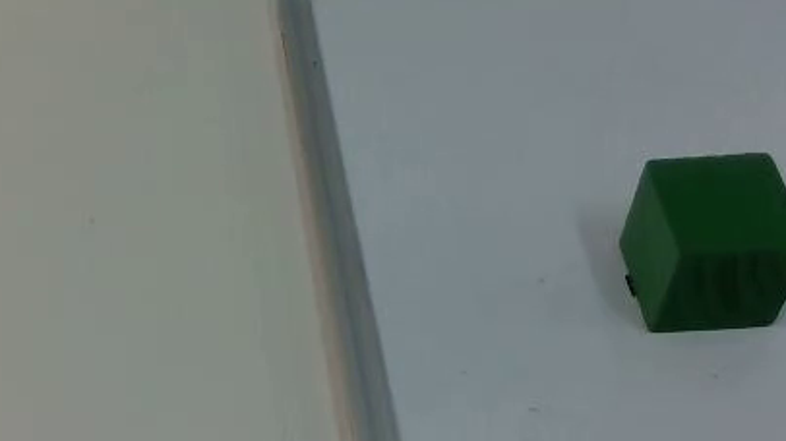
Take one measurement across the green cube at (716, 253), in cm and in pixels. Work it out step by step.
Actual span ≈ 6.6 cm
Edge pixels: (711, 158), (721, 328)
Apparent span = sqrt((721 - 711)^2 + (328 - 158)^2) = 170 px
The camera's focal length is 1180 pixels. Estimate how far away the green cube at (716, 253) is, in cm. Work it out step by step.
Depth = focal length * actual span / apparent span = 1180 * 6.6 / 170 = 45.8 cm
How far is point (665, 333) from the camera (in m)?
0.480
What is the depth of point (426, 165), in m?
0.550
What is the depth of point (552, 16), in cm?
61.6
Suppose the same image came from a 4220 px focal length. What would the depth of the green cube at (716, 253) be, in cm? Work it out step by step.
Depth = focal length * actual span / apparent span = 4220 * 6.6 / 170 = 163.8 cm
